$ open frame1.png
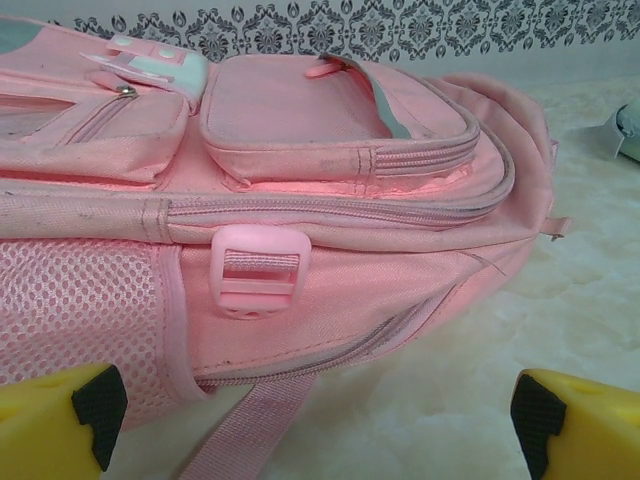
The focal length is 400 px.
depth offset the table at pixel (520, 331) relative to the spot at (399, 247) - 0.043 m.
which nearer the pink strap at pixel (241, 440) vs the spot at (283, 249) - The spot at (283, 249).
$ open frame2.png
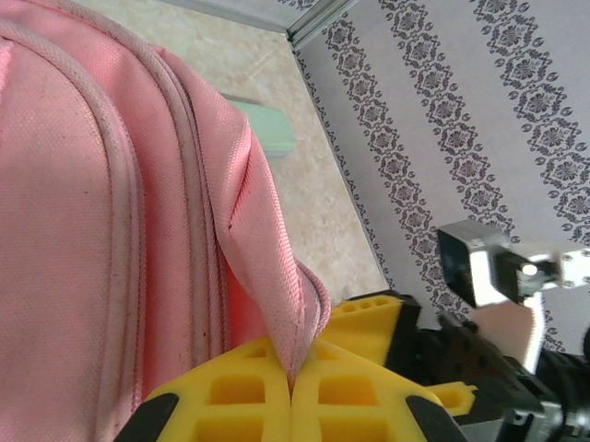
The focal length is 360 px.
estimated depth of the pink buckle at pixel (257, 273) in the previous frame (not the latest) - 0.141 m.
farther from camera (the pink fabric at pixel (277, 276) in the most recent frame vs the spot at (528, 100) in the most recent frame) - The spot at (528, 100) in the most recent frame.
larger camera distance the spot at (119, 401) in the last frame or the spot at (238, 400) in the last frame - The spot at (119, 401) in the last frame.
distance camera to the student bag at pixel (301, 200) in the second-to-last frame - 0.155 m.
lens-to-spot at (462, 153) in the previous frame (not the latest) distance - 0.190 m.
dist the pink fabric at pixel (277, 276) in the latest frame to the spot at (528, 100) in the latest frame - 0.684 m.
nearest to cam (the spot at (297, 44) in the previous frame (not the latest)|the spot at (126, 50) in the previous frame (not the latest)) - The spot at (126, 50) in the previous frame (not the latest).
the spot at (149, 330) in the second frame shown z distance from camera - 0.106 m.
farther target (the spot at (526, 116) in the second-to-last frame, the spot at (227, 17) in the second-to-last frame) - The spot at (227, 17) in the second-to-last frame.
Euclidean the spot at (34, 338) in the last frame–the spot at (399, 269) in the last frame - 0.773 m.
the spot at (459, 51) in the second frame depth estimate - 0.637 m.
